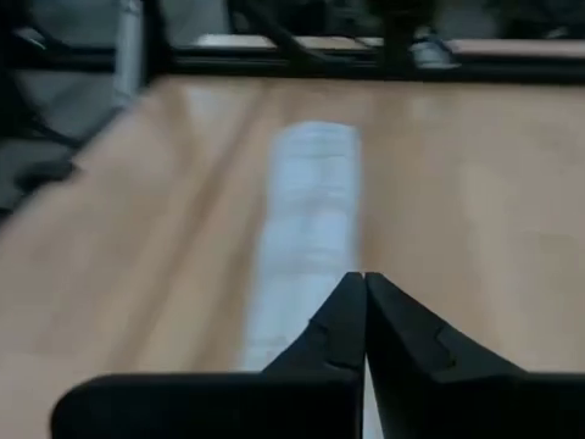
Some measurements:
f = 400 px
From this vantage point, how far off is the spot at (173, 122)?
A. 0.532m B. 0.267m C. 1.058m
A
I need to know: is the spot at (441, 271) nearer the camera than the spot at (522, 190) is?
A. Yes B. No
A
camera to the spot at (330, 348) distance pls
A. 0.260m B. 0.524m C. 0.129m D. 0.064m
D
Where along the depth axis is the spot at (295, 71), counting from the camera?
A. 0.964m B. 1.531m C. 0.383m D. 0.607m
D
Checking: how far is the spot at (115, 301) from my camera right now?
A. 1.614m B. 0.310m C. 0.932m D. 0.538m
B
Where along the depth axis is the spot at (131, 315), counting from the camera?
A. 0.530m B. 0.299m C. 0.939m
B
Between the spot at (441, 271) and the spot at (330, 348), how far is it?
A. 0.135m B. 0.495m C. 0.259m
C
